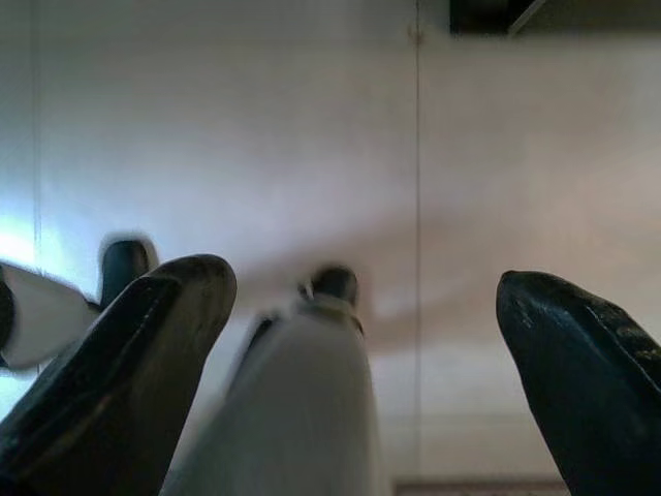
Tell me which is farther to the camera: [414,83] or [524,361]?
[414,83]

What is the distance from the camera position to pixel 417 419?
649mm

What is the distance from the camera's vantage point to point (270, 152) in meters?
0.623

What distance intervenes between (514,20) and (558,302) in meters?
0.618

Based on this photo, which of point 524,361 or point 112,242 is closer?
point 524,361

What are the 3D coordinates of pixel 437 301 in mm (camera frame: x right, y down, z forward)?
(161, 87, 632)

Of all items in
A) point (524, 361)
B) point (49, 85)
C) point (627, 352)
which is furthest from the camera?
point (49, 85)

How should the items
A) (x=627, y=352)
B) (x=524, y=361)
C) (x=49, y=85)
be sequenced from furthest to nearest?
(x=49, y=85) > (x=524, y=361) > (x=627, y=352)

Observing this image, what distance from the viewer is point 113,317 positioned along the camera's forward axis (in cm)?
6.6

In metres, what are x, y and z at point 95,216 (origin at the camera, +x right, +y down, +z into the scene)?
(-0.352, -0.040, 0.622)

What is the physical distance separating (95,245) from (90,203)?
6.4cm

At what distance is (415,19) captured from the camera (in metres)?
0.626

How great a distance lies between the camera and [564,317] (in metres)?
0.075

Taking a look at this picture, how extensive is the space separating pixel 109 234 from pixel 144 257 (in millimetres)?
270

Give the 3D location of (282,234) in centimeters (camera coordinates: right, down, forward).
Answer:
(-7.3, -1.4, 62.8)

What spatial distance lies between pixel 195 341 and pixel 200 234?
57.0 centimetres

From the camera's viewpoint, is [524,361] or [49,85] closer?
[524,361]

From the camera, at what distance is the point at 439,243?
24.79 inches

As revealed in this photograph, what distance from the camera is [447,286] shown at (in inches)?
24.96

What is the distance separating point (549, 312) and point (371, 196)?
557mm

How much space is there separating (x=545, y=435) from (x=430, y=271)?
0.563m

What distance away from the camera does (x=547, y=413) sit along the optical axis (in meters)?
0.079

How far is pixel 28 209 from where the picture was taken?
2.031 feet
